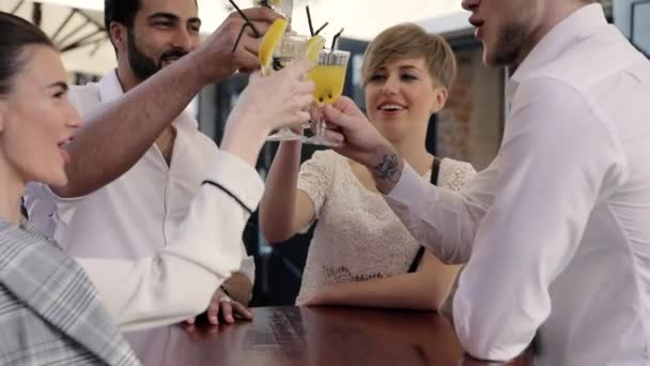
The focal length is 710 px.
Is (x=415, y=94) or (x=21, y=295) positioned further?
(x=415, y=94)

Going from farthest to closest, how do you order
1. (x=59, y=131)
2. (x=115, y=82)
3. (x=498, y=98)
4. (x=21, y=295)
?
(x=498, y=98) > (x=115, y=82) > (x=59, y=131) > (x=21, y=295)

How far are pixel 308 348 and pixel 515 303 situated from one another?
1.27 feet

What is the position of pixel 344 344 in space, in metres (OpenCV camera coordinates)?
(0.04, 0.30, 1.35)

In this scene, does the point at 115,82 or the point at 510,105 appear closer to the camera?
the point at 510,105

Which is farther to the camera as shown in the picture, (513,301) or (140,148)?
(140,148)

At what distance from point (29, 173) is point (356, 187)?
113cm

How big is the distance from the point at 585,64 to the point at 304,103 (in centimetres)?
50

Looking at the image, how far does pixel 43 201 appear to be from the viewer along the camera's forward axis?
170 centimetres

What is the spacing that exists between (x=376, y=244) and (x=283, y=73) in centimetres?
93

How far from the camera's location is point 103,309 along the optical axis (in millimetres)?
924

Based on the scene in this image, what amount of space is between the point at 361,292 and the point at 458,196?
0.33m

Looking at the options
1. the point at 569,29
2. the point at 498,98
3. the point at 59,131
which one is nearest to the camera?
the point at 59,131

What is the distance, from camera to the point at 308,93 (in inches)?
43.5

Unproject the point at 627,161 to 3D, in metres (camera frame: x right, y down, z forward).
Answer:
(0.49, -0.04, 1.16)

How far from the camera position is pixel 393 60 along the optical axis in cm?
210

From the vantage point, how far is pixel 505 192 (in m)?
1.21

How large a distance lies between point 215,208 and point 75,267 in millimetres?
197

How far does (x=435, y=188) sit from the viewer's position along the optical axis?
1.70 m

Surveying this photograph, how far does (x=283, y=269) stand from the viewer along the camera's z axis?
474 cm

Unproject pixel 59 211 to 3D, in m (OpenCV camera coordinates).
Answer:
(-0.64, 0.07, 1.71)

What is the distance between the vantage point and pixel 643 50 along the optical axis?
3066mm

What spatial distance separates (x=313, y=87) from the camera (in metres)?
1.13
